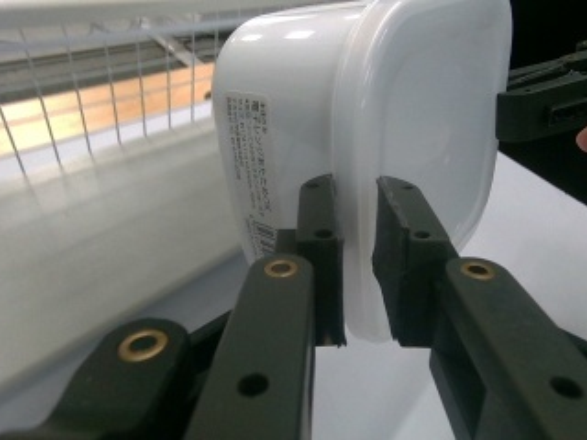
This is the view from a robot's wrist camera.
ok so the surface at 454,37 and the surface at 134,101, which one is further away from the camera in this shot
The surface at 134,101.
Okay, the surface at 303,66 versus the surface at 99,176: which one's closer to the camera?
The nearer one is the surface at 303,66.
the depth at the surface at 266,55, in mm? Roughly is fine.
Looks like 142 millimeters.
At what distance from the camera does the surface at 336,263 appear, in mm? Roughly is fine.
It's about 82 millimeters away.
